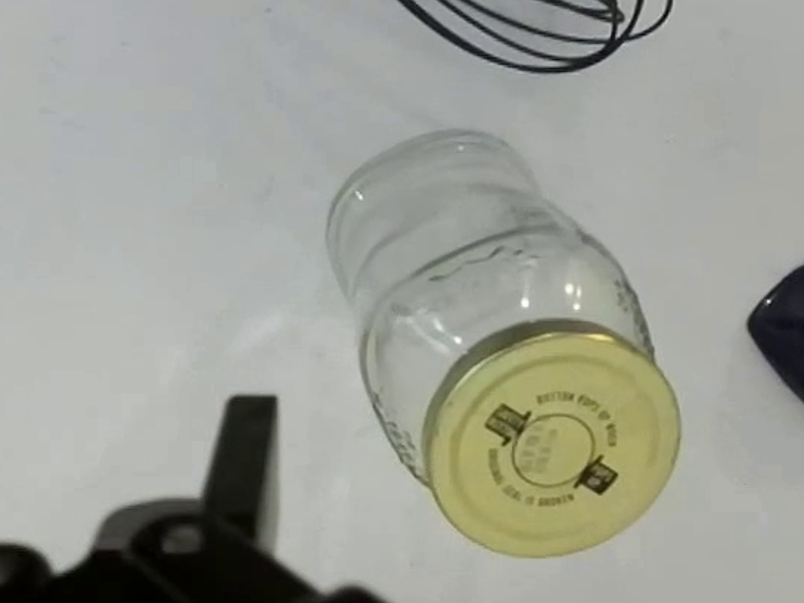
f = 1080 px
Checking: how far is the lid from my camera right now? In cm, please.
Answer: 27.4
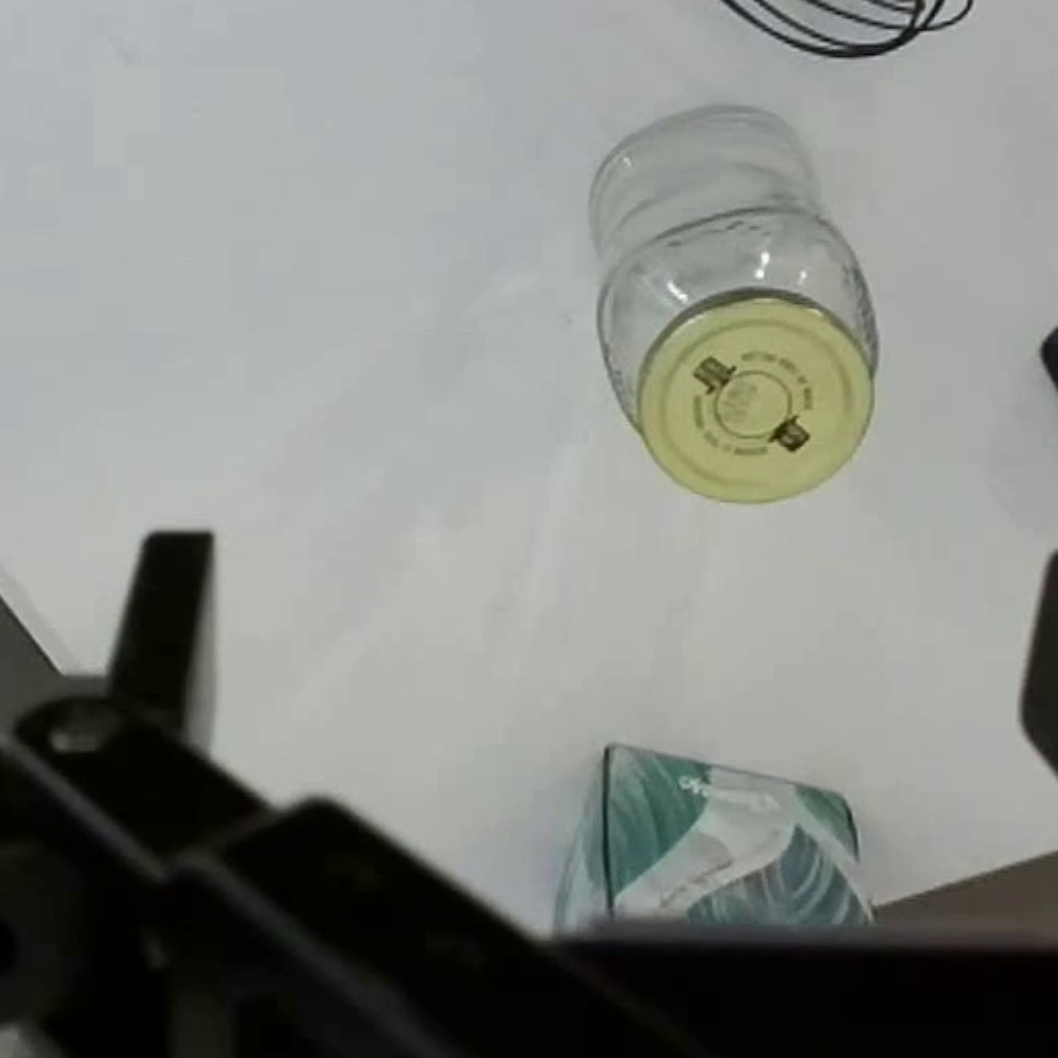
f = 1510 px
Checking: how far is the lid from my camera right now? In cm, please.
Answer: 43.7
